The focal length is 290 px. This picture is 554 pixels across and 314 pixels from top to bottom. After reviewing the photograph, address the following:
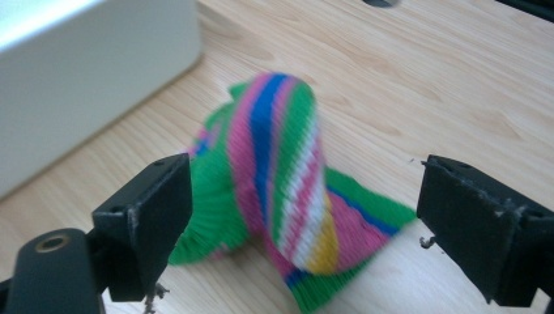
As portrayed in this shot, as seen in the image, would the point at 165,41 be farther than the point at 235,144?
Yes

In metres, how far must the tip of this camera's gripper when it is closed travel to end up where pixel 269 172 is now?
0.039

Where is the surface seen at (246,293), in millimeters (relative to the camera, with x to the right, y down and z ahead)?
(-18, 83, 171)

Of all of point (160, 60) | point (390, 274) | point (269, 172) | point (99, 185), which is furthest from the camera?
point (160, 60)

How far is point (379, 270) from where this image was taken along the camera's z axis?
0.181 meters

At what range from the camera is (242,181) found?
158 mm

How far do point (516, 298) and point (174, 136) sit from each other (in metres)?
0.215

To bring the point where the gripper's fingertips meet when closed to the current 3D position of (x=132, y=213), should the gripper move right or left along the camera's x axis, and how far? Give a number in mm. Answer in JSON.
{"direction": "left", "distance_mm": 41}

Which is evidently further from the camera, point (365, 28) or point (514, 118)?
point (365, 28)

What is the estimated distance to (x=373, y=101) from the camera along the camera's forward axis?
25.1cm

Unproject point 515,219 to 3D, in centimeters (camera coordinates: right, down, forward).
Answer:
(5.1, 1.3, 6.0)

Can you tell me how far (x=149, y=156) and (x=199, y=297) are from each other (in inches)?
4.25

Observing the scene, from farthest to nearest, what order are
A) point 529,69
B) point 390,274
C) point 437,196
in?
point 529,69 → point 390,274 → point 437,196

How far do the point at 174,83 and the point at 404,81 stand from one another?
0.210m

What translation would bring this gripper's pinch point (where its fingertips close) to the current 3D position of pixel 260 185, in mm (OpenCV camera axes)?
(-17, 9, 41)

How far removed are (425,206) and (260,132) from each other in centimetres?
8.6

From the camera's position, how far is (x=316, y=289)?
169mm

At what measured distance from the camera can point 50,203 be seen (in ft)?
0.631

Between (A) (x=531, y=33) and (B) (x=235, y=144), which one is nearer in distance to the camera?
(B) (x=235, y=144)

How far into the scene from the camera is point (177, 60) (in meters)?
0.238

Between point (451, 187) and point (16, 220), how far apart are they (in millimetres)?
247

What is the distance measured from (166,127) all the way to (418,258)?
0.207 metres

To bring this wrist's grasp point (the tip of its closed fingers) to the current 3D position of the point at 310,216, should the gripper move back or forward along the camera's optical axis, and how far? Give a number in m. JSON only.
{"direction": "forward", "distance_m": 0.027}

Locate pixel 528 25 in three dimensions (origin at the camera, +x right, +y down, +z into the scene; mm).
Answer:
(280, -146, 315)

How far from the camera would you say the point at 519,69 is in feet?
0.913

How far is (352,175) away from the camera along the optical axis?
21.3 centimetres

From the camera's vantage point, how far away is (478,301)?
175 millimetres
